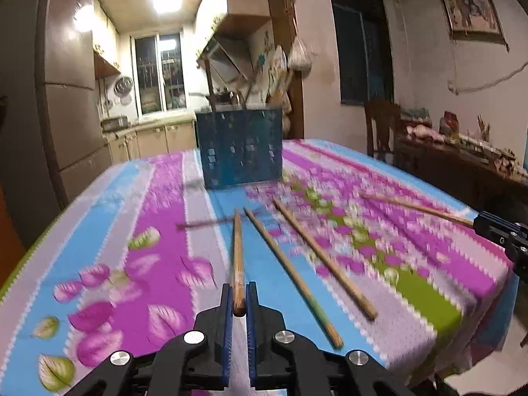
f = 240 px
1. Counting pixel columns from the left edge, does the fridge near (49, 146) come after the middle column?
no
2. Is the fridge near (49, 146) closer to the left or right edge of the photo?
left
